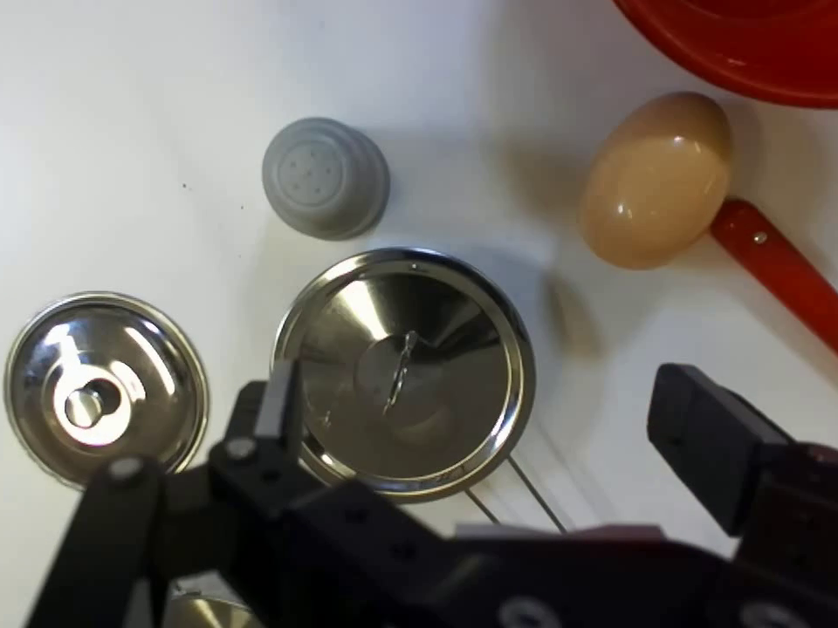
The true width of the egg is 4.3 centimetres.
